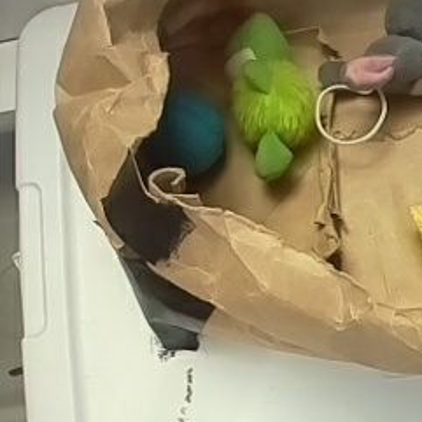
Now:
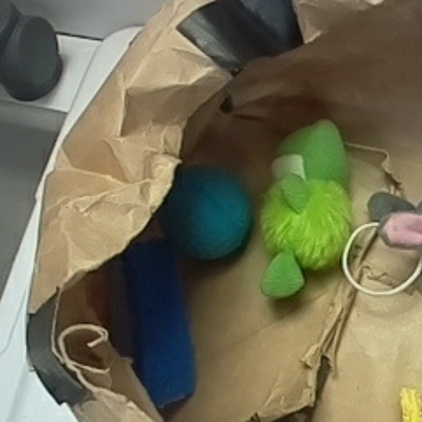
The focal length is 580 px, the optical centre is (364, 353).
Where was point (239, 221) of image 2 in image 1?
[215, 125]
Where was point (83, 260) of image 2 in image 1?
[132, 135]
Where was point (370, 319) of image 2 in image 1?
[357, 173]
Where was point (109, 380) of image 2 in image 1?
[201, 202]
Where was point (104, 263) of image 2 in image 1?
[149, 136]
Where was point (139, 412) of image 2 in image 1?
[236, 217]
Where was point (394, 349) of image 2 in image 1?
[387, 189]
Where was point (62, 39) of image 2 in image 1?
out of view
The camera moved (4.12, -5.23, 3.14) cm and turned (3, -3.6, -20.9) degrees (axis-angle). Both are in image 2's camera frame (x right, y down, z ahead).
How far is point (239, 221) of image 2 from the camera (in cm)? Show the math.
Match in image 1: (215, 125)
Lens distortion: small
Without the rotation = (215, 125) rotated by (-3, 3.6, 20.9) degrees = (338, 130)
Shift in x = 338 - 239 = 99 px
Pixels from centre = 338 - 364 = -26 px
Depth = (focal length * move right - pixels from centre * move ahead) / shift = (580 * 4.12 - (-26) * 3.14) / 99 = (2389.6 - (-81.64)) / 99 = 2471.24 / 99 = 25.0 cm
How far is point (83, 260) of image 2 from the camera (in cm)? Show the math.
Match in image 1: (132, 135)
Lens distortion: too large to triangulate
Depth ~ 15.2 cm
